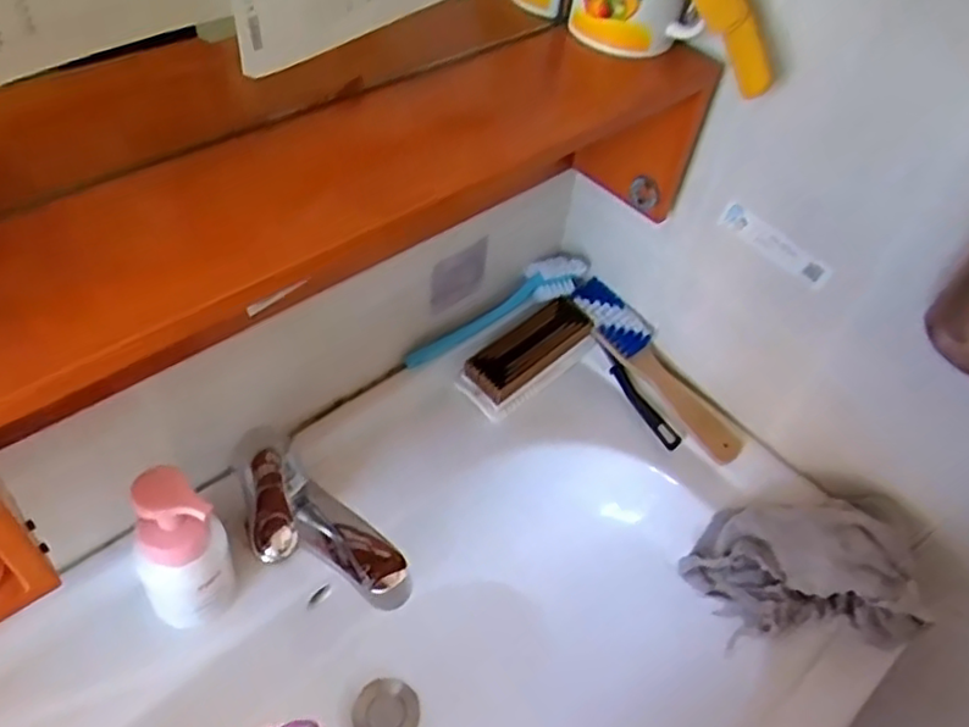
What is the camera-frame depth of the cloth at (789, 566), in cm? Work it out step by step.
Edges: (678, 572), (914, 575)
Physical span across the view ≈ 20.5 cm
Span in pixels = √((914 - 678)² + (575 - 572)²) = 236 px
Focal length ≈ 740 px
Depth = focal length × physical span / span in pixels = 740 × 20.5 / 236 = 64.3 cm
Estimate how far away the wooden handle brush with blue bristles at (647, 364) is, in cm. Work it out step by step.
Edges: (578, 285), (739, 454)
Physical span across the view ≈ 24.2 cm
Span in pixels = √((739 - 578)² + (454 - 285)²) = 233 px
Depth = focal length × physical span / span in pixels = 740 × 24.2 / 233 = 76.9 cm
